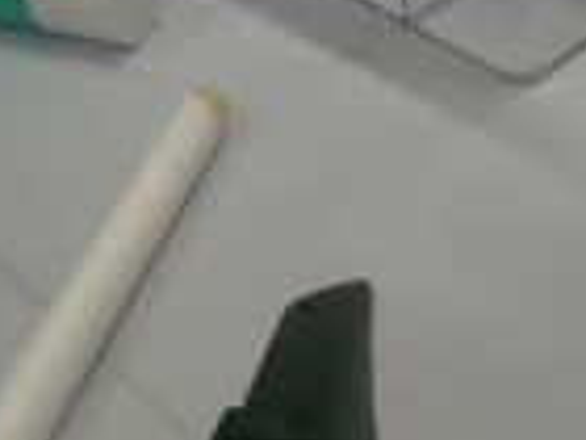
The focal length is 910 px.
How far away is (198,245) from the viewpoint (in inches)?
8.27

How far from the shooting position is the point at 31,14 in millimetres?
263

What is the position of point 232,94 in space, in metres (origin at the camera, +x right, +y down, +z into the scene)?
(-0.015, -0.032, 0.247)

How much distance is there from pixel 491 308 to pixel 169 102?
107 mm

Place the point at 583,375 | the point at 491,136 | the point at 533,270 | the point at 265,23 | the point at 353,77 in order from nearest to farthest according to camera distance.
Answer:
the point at 583,375
the point at 533,270
the point at 491,136
the point at 353,77
the point at 265,23

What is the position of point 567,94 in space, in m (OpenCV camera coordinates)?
(0.071, -0.032, 0.230)

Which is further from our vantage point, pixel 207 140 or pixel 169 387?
pixel 207 140

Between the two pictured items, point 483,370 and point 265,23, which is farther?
point 265,23

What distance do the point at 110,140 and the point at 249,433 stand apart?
17.6 centimetres

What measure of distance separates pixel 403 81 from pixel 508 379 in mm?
97

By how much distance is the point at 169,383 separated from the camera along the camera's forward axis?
185 millimetres

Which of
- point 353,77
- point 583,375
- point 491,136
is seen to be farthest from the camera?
point 353,77

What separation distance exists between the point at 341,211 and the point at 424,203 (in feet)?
0.064

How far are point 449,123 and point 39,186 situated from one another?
10.0cm

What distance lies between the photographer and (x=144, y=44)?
26.7 centimetres

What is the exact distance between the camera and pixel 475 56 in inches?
9.53

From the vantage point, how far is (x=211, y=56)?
259 millimetres

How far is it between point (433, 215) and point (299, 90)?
59 mm

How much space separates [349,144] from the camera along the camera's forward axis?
0.228m

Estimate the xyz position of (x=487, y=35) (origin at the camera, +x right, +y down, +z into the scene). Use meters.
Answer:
(0.051, -0.048, 0.238)

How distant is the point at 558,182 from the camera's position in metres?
0.209

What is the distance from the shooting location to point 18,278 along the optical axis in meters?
0.210
